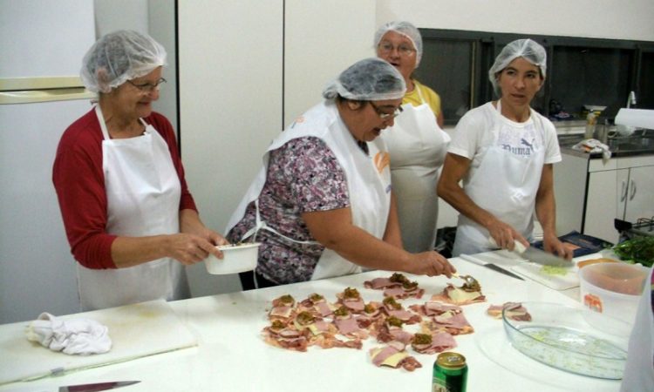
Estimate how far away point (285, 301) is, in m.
1.59
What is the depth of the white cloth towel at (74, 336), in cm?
130.4
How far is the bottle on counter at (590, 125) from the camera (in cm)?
413.7
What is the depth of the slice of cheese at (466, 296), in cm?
168.5
